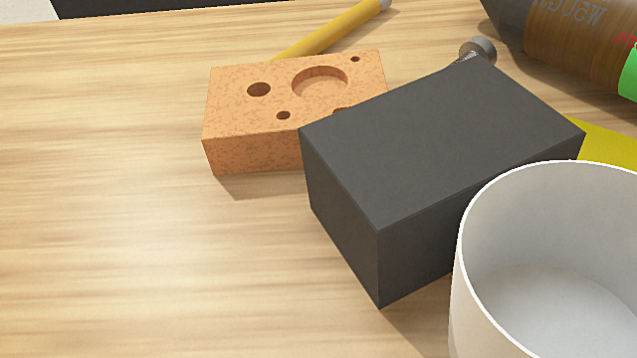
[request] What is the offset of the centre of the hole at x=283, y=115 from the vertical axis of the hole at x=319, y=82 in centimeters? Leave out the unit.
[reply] 3.3
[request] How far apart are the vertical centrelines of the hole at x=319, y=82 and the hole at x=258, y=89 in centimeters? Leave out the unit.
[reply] 3.5
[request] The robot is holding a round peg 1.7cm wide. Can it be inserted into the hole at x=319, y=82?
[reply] yes
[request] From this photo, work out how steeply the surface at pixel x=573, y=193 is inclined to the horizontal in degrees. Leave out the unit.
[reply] 89
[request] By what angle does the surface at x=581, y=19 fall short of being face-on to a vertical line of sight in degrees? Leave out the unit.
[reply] 65
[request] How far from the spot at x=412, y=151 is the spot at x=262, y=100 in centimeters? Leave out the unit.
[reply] 11.1
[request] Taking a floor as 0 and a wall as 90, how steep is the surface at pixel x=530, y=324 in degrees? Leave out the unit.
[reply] 0
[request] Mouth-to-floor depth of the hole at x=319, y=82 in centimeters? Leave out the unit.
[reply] 0.7
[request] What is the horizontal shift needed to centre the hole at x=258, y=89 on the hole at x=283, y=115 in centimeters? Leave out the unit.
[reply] 2.9
